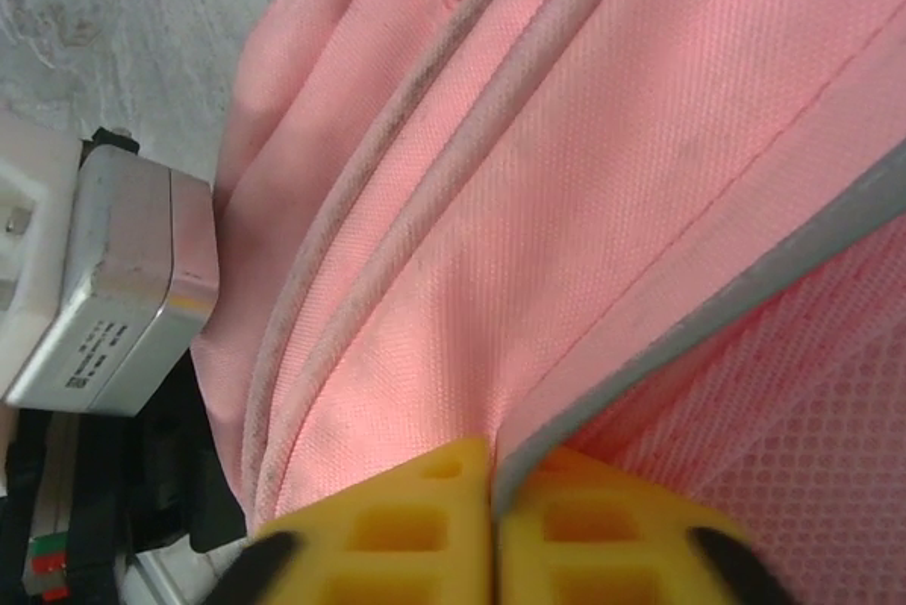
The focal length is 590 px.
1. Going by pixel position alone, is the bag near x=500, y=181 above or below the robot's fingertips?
Above.
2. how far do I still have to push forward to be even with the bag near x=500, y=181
0.7 inches.
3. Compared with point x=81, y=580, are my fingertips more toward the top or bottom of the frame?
Top.
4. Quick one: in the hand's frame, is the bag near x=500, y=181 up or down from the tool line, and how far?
Up 1.6 inches.
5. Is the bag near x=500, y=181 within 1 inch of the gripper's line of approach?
No.
